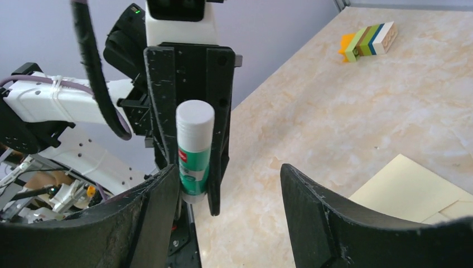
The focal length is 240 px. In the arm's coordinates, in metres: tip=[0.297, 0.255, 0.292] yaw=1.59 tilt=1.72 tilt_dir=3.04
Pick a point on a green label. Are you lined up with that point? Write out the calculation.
Green label: at (192, 160)
Where the gripper would land if lowered vertically: (230, 168)
Offset right in the picture ~ -0.011 m
Offset up in the picture ~ -0.004 m
Picture right, in the arm's axes = (cos(yaw), sin(yaw)) = (cos(1.59), sin(1.59)) = (-0.019, 1.000)
Picture up, in the arm's axes = (-sin(yaw), cos(yaw)) = (-1.000, -0.019)
Move = offset right * picture right + offset up * picture up = -0.011 * (-0.019, 1.000) + (-0.004) * (-1.000, -0.019) = (0.004, -0.011) m
Target = tip + move = (0.297, 0.255) + (0.004, -0.011) = (0.301, 0.244) m
Distance to move = sqrt(0.004**2 + (-0.011)**2) = 0.012 m
Lined up (within 0.02 m)? 0.012 < 0.02, so yes
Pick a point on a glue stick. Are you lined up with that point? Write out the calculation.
Glue stick: at (194, 111)
Where the gripper would land if lowered vertically: (230, 168)
Offset right in the picture ~ 0.009 m (measured in the arm's xy plane; from this camera angle, the point appears left of the landing spot)
Offset up in the picture ~ 0.002 m
Picture right, in the arm's axes = (cos(yaw), sin(yaw)) = (cos(1.59), sin(1.59)) = (-0.019, 1.000)
Picture up, in the arm's axes = (-sin(yaw), cos(yaw)) = (-1.000, -0.019)
Move = offset right * picture right + offset up * picture up = 0.009 * (-0.019, 1.000) + 0.002 * (-1.000, -0.019) = (-0.002, 0.009) m
Target = tip + move = (0.297, 0.255) + (-0.002, 0.009) = (0.295, 0.264) m
Distance to move = sqrt((-0.002)**2 + 0.009**2) = 0.009 m
Lined up (within 0.02 m)? 0.009 < 0.02, so yes
